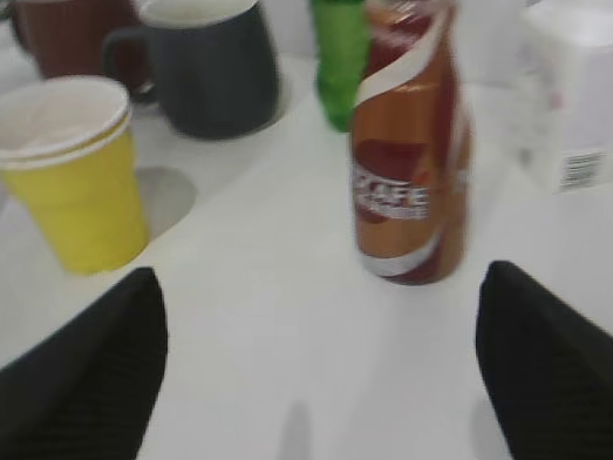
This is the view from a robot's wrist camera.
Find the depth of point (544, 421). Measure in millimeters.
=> 93 mm
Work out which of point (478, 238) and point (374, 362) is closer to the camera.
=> point (374, 362)
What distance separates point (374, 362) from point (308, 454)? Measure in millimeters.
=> 42 mm
